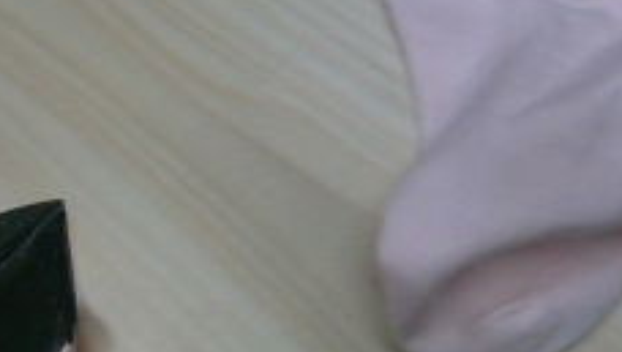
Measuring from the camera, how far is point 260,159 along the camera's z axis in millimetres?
204

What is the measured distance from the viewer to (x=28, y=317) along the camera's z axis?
0.07 metres

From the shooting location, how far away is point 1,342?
6.8cm

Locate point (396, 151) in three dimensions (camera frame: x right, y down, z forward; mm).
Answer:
(28, -8, 196)

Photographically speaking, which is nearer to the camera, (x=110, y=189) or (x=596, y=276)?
(x=596, y=276)

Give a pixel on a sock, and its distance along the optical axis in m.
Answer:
(527, 129), 0.190 m

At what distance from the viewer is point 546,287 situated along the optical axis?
174 mm

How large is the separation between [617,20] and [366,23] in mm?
83

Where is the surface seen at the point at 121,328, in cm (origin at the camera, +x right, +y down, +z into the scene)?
(-6.2, 5.0, 19.4)

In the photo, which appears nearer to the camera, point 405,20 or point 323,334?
point 323,334

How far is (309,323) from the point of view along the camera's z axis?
18.3 centimetres

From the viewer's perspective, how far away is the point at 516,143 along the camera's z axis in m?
0.19

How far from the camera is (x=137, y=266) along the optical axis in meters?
0.20

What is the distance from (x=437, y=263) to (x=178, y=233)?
0.283 ft

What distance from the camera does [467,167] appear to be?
0.19 meters

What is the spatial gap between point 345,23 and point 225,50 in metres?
0.05

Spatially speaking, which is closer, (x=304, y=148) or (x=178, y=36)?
(x=304, y=148)

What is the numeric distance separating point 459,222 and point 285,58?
8.5 cm
